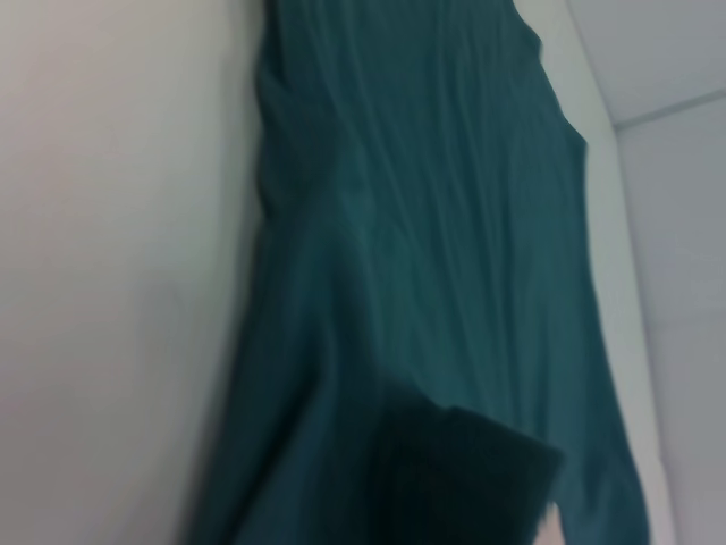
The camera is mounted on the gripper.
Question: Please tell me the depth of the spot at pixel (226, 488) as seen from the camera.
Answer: ~17.4 centimeters.

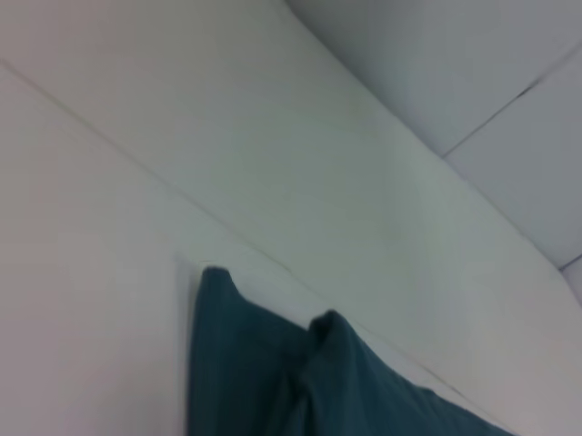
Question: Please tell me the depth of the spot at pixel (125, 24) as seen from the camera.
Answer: ~40.9 centimeters.

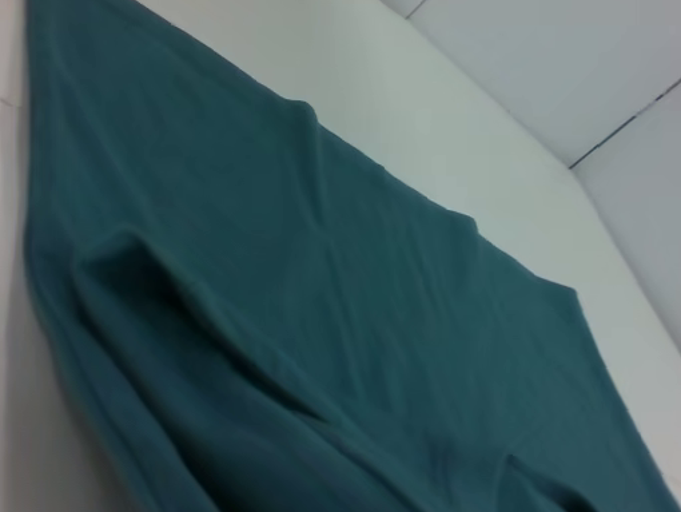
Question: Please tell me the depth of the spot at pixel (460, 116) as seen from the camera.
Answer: ~88.5 centimeters.

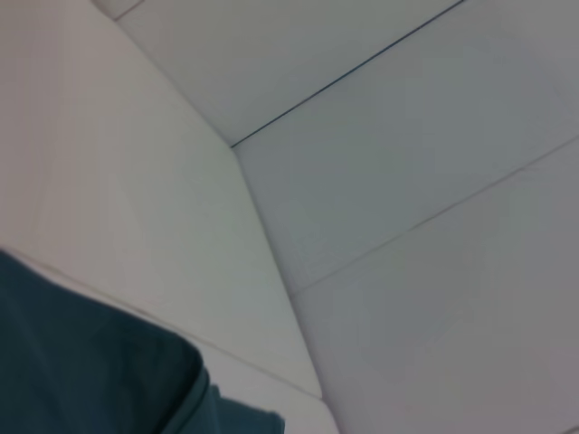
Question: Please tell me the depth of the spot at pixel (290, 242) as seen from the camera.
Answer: ~106.0 centimeters.

